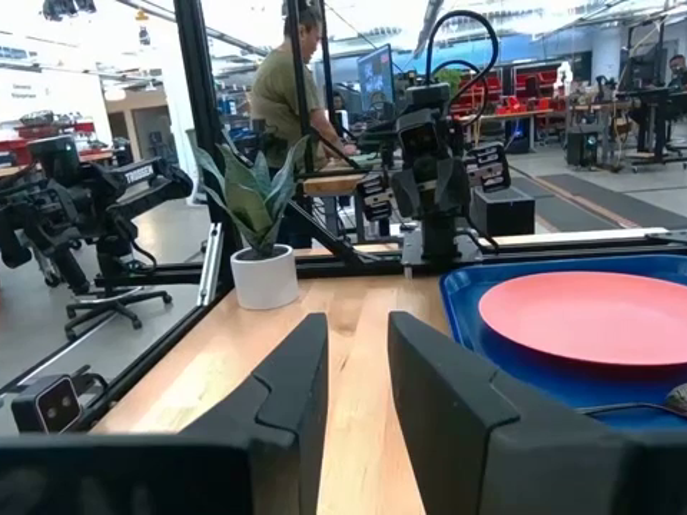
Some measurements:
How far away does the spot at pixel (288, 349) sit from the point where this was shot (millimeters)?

Approximately 82 millimeters.

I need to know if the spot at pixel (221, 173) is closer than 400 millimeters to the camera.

nope

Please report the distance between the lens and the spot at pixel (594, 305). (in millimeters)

About 554 millimeters.

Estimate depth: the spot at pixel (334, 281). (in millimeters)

It's roughly 762 millimeters from the lens.

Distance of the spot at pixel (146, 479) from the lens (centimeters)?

Depth: 3.3 centimeters.

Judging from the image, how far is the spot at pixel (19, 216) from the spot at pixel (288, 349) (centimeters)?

Best guess: 82.4 centimeters.

